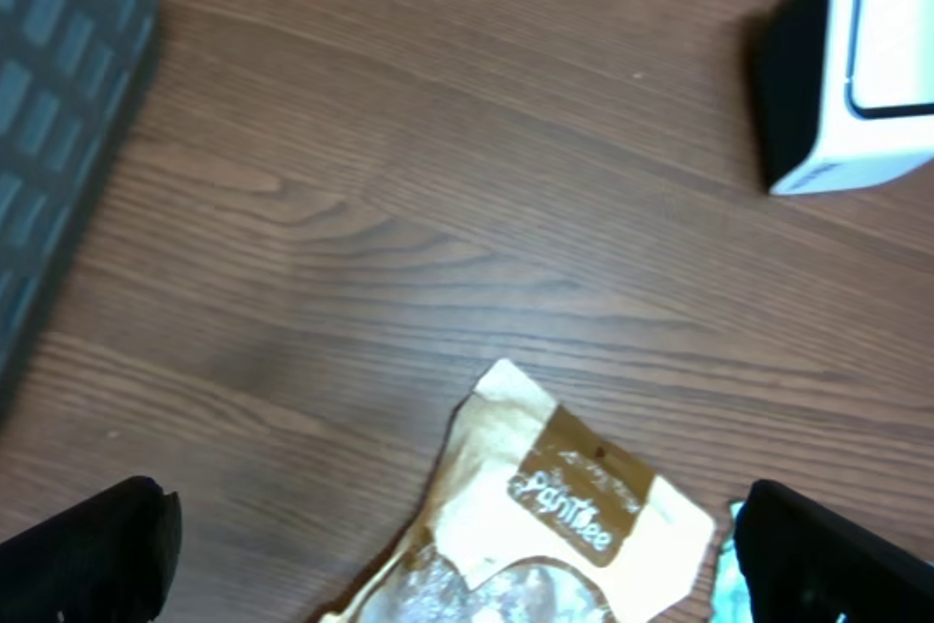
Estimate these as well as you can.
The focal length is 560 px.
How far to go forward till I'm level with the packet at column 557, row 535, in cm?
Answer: about 14.5 cm
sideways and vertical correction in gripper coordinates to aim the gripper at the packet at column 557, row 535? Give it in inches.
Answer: right by 2.5 in / down by 6.5 in
